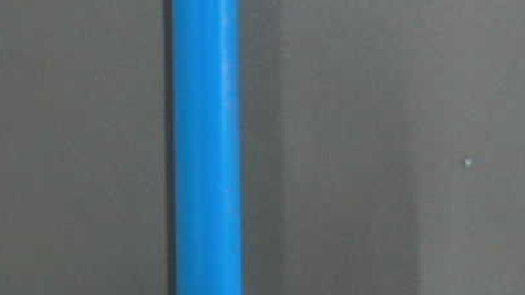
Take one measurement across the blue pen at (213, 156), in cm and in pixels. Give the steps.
Real size ~ 1.5 cm
Opposite edges: (175, 157), (238, 156)
Apparent size = sqrt((238 - 175)**2 + (157 - 156)**2) = 63 px
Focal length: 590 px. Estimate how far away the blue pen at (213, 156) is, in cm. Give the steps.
Depth = focal length * real size / apparent size = 590 * 1.5 / 63 = 14.0 cm
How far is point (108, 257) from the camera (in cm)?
14.6
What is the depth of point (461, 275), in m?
0.152
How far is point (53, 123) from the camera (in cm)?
14.6
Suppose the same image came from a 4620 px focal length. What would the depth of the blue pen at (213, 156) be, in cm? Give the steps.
Depth = focal length * real size / apparent size = 4620 * 1.5 / 63 = 110.0 cm
